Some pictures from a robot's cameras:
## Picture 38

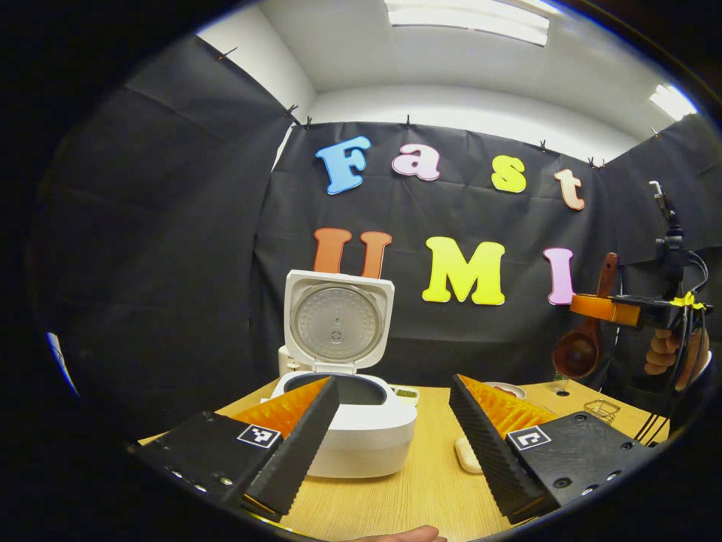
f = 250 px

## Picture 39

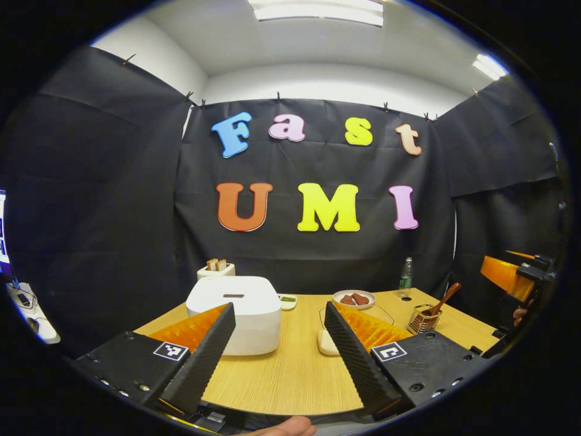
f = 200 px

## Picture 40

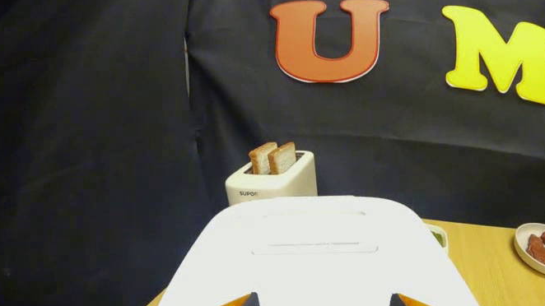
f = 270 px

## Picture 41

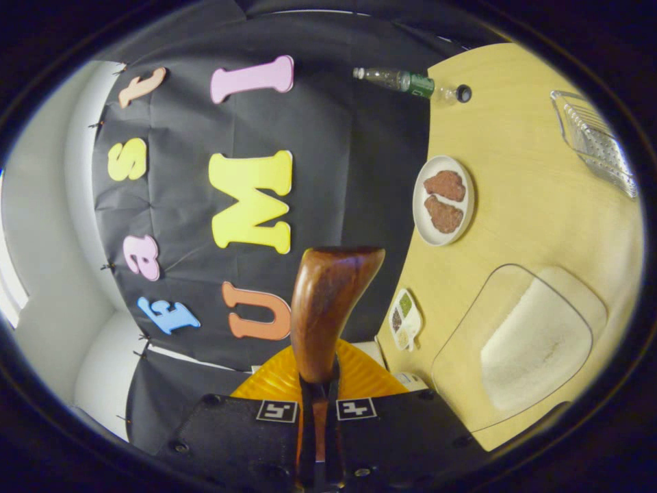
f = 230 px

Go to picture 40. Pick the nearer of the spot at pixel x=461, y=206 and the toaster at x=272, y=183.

The toaster at x=272, y=183

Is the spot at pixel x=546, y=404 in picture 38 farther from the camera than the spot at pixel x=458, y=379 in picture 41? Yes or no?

Yes

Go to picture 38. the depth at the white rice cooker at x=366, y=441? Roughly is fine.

236 mm

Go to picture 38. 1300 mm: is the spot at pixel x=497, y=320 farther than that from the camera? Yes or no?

No

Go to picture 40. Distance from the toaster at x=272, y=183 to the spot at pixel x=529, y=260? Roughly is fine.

521 mm

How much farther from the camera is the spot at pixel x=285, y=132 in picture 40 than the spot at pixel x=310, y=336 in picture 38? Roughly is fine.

208 mm

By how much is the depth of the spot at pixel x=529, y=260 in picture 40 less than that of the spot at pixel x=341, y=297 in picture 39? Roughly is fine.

536 mm

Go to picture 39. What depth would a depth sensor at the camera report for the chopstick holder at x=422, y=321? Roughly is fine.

388 mm

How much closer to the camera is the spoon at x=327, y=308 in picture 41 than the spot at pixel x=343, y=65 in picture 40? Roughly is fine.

544 mm

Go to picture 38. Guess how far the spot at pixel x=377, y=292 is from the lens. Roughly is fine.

504 mm

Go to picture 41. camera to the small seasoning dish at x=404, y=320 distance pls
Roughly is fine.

589 mm

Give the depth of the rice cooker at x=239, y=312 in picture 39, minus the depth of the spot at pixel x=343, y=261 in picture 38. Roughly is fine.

-626 mm

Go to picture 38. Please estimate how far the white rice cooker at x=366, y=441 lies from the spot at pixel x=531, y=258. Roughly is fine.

1007 mm

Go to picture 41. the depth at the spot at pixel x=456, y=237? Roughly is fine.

382 mm

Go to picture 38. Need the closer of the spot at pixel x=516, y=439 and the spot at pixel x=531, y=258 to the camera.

The spot at pixel x=516, y=439

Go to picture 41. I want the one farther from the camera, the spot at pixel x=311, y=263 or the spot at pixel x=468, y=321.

The spot at pixel x=468, y=321

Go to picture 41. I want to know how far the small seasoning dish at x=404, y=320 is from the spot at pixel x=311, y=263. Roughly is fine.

616 mm

